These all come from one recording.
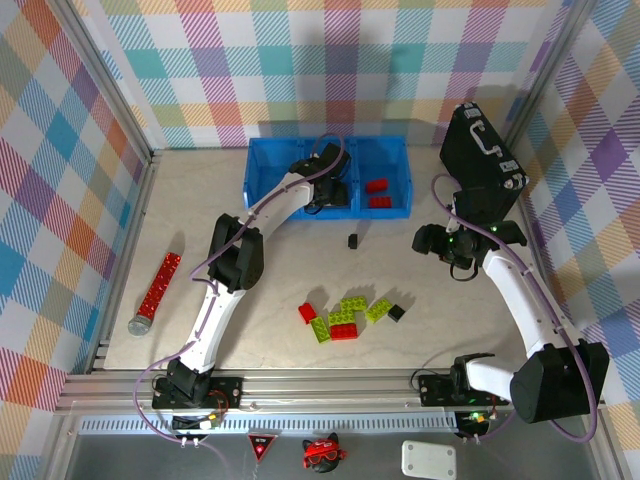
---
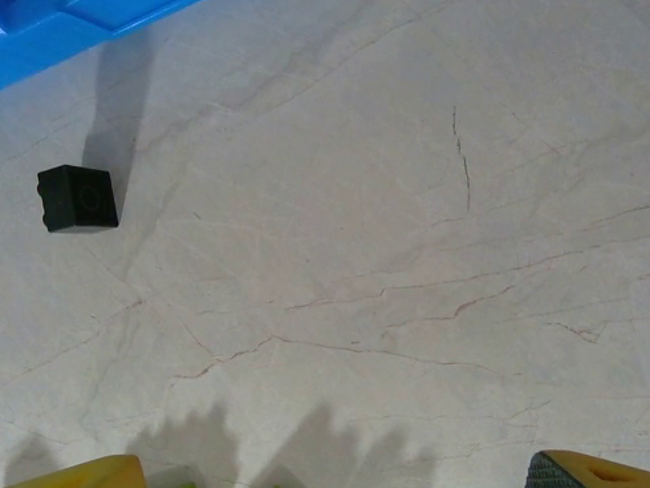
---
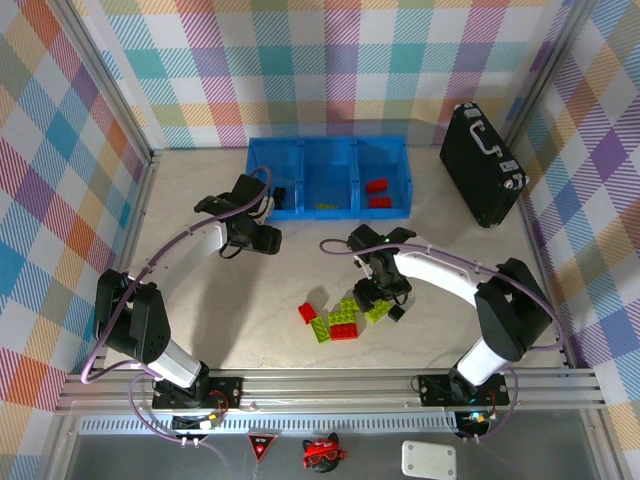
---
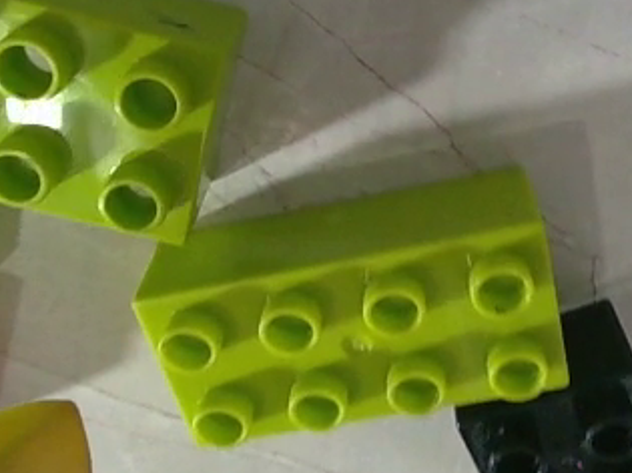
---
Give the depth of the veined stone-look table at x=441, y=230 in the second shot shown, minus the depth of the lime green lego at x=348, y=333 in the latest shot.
111 mm
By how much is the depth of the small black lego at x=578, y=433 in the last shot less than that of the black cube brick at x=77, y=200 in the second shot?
136 mm
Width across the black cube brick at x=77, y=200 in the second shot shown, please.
36 mm
